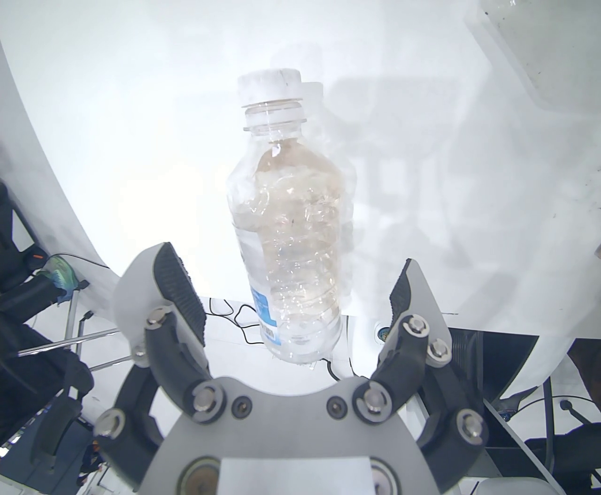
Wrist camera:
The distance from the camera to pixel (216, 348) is 1456mm.
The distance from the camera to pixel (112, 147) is 175mm.
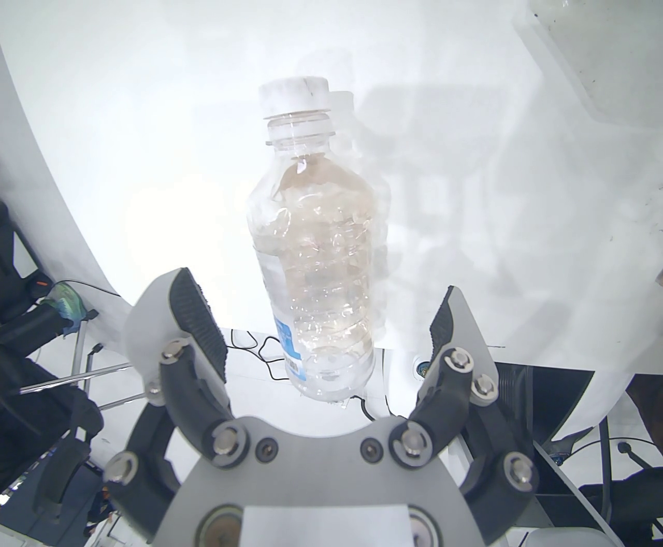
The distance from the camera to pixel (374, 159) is 140mm.
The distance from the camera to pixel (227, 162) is 159mm.
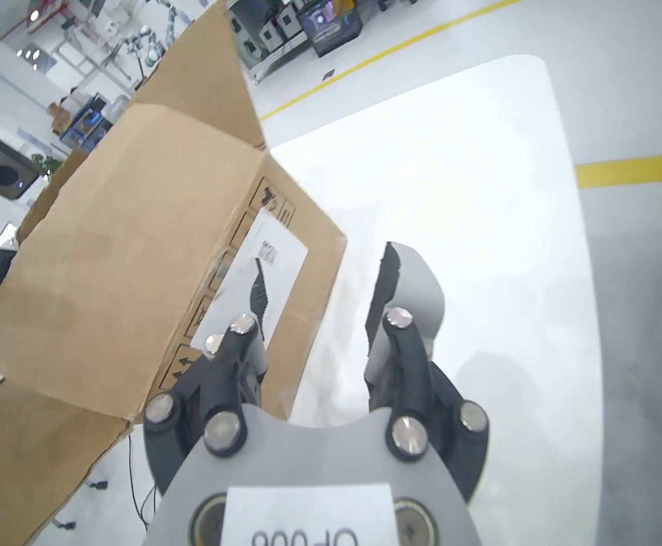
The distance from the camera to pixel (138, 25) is 3929mm.
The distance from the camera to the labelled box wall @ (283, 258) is 245mm.
